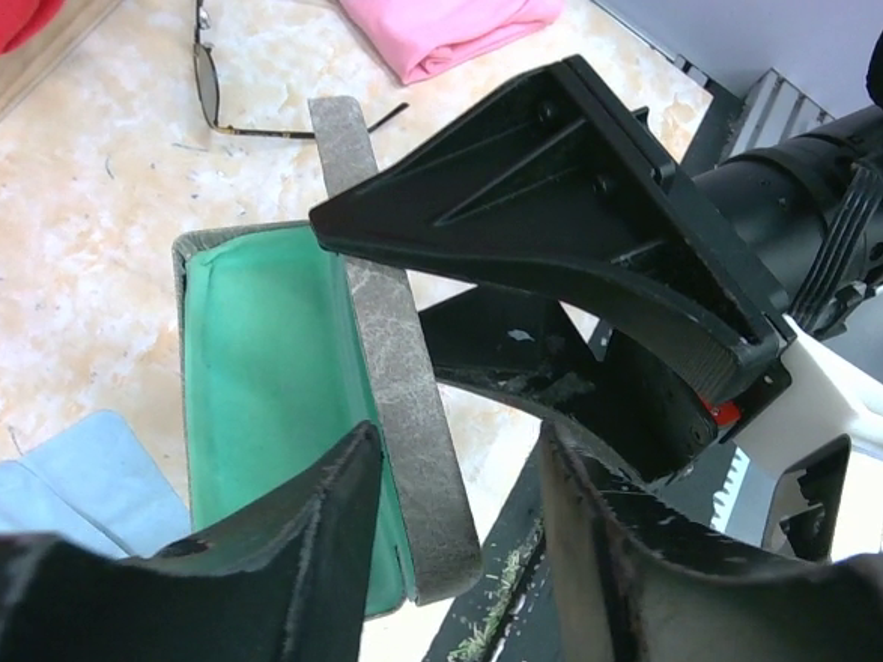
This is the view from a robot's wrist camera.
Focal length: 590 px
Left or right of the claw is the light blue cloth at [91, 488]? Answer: For the light blue cloth at [91, 488], it's left.
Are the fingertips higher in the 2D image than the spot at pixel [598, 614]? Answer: Yes.
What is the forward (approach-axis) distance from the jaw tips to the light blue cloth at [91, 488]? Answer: Looks like 85 millimetres.
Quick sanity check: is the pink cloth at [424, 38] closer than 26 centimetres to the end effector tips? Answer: no
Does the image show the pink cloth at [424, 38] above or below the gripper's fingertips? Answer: In the image, the pink cloth at [424, 38] is above the gripper's fingertips.
